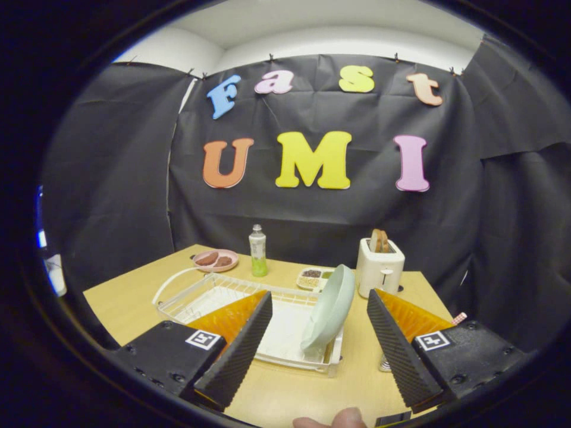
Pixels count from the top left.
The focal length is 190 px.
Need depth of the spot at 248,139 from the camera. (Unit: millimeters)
900 mm
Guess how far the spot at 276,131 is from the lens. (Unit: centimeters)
86.1 cm
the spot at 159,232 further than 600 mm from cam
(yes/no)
Yes
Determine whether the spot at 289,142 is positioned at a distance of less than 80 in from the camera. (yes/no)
Yes
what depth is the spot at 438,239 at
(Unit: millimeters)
688 mm
